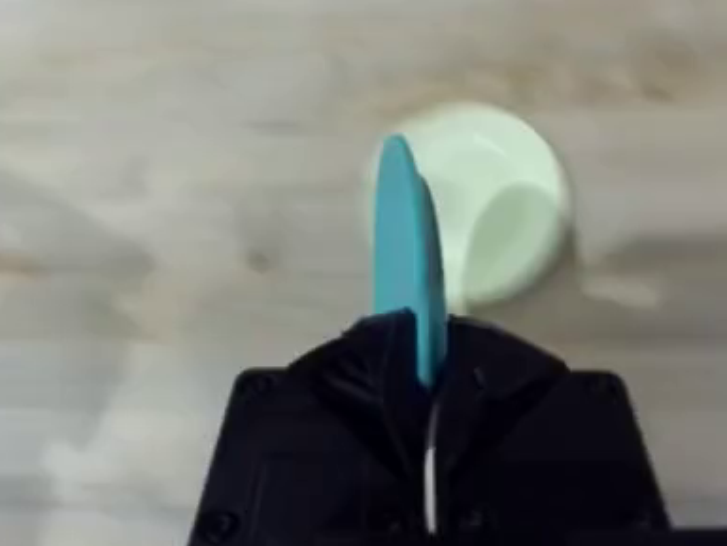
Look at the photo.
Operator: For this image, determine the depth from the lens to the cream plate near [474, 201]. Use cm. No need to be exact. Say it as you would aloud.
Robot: thirty-nine centimetres
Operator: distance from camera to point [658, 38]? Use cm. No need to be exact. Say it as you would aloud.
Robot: thirty-seven centimetres
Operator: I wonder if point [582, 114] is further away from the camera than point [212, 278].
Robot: no
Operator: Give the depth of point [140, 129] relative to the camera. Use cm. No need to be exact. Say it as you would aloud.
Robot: forty-seven centimetres
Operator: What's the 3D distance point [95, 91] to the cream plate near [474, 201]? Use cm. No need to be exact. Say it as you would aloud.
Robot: twenty-seven centimetres
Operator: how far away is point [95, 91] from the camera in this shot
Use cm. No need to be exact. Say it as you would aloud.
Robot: forty-eight centimetres
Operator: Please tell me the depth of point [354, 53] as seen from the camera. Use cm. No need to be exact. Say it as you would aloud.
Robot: forty-three centimetres
